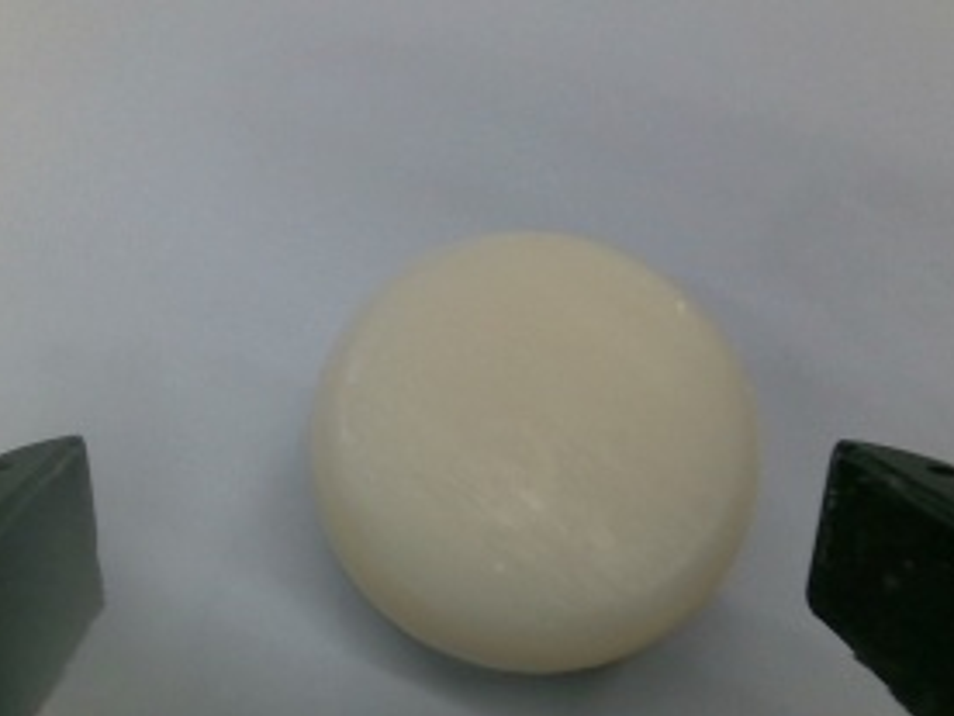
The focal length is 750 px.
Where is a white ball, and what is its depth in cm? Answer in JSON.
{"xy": [537, 458], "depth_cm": 10.2}
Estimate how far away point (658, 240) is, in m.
0.15
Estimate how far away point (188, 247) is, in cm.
15.8
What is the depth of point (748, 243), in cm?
15.4
